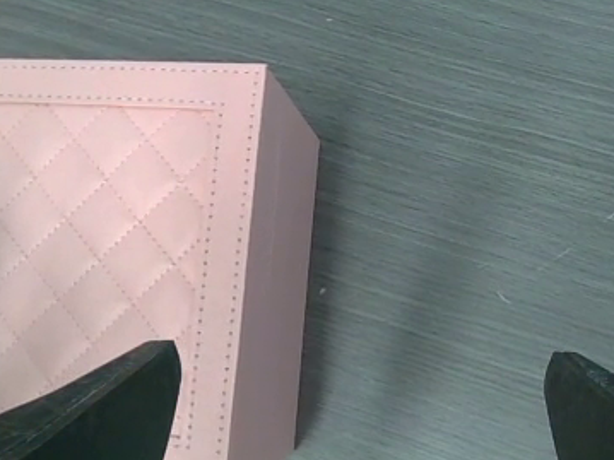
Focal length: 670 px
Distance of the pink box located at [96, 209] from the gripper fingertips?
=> Close to 171 millimeters.
